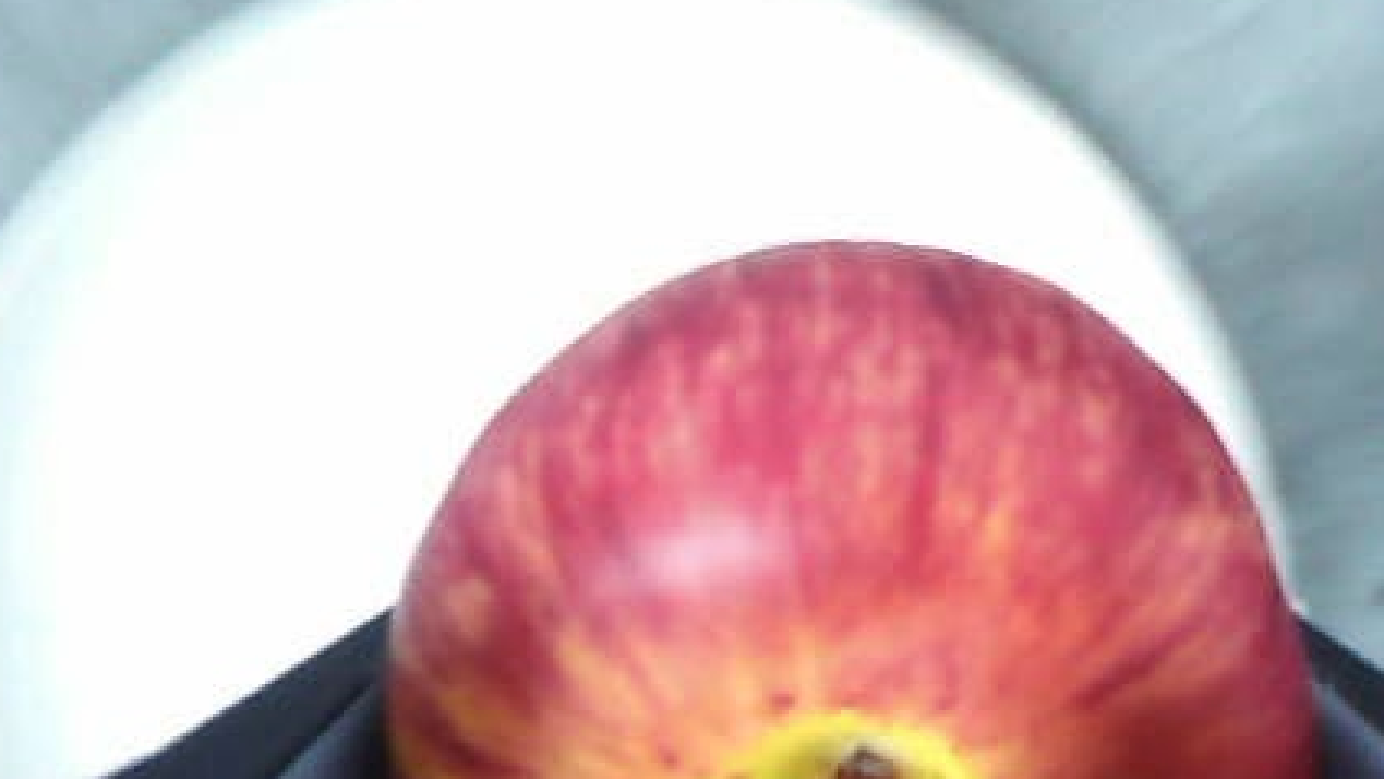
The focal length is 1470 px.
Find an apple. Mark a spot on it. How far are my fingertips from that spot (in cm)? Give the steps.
Where the fingertips would meet: at (865, 624), depth ≈ 13.4 cm
Apple: at (852, 656), depth ≈ 8.8 cm
Forward = object depth − fingertip depth = 8.8 − 13.4 = -4.6 cm
Right of the fingertips ≈ -0.1 cm
Down from the fingertips ≈ -0.7 cm
Total distance = √(forward² + right² + down²) = √((-4.6)² + (-0.1)² + (-0.7)²) = 4.7 cm
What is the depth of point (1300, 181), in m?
0.245
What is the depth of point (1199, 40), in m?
0.249
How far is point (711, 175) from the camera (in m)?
0.244
